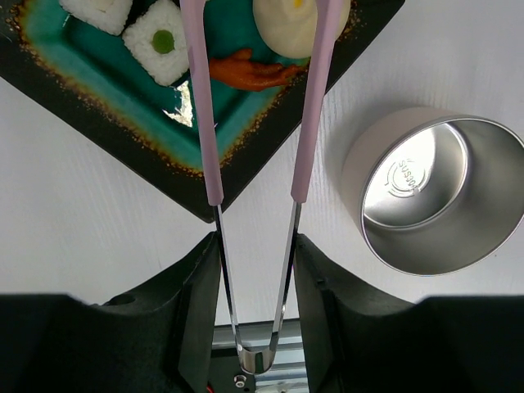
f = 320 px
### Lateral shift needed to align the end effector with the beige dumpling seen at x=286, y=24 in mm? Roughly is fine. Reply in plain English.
Measured sideways from the fingers, the position of the beige dumpling seen at x=286, y=24 is 15 mm right.

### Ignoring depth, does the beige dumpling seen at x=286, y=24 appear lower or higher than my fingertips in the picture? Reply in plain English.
The beige dumpling seen at x=286, y=24 is higher in the picture.

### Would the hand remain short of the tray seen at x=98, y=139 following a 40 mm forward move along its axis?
Yep

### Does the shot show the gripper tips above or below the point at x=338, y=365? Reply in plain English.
The gripper tips appear above the point at x=338, y=365 in the shot.

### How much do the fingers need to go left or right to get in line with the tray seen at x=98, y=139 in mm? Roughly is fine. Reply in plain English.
The lateral offset of the tray seen at x=98, y=139 from the gripper fingertips is 116 mm left.

